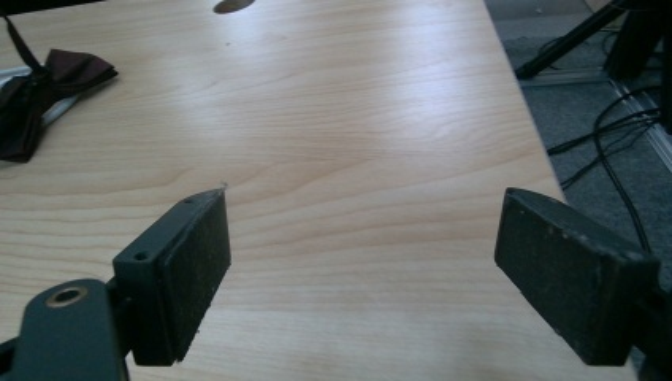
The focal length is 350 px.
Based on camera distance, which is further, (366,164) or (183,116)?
(183,116)

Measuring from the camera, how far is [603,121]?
40.61 inches

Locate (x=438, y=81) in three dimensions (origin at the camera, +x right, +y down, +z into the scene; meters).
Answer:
(0.067, -0.071, 0.222)

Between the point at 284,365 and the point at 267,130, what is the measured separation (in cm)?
14.1

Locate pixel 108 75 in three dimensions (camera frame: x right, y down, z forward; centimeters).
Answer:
(-19.7, -10.1, 29.8)

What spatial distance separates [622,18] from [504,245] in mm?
1537

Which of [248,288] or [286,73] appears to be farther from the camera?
[286,73]

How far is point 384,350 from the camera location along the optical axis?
126 mm

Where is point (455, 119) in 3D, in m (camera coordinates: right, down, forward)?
(0.069, -0.041, 0.197)

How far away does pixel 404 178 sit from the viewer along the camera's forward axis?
0.176 meters

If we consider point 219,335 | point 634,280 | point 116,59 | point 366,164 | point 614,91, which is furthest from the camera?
point 614,91

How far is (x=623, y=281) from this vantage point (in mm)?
63

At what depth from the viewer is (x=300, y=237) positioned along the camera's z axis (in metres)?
0.164

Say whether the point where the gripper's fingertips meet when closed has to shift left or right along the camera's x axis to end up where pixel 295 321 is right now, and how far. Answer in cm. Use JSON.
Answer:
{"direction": "left", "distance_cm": 2.5}

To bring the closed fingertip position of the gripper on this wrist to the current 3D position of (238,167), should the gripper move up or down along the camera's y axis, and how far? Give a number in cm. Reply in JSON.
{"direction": "up", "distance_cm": 2.2}

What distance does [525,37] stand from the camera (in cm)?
136.0

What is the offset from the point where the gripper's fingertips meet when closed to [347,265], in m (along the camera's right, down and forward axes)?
(-0.003, 0.024, 0.038)

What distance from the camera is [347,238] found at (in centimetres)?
15.9

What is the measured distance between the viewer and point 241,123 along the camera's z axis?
0.757ft

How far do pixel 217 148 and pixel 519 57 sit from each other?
1.400 m

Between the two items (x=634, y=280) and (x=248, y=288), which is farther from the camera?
(x=248, y=288)

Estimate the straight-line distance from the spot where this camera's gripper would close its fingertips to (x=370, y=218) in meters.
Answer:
0.053

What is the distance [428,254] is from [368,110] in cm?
10.5

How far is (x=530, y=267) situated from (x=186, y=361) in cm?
12.9

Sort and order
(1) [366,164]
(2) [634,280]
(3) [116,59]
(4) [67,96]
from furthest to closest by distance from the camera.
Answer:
(3) [116,59] → (4) [67,96] → (1) [366,164] → (2) [634,280]

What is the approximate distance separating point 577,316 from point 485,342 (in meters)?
0.059

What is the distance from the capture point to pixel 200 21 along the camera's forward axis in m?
0.361
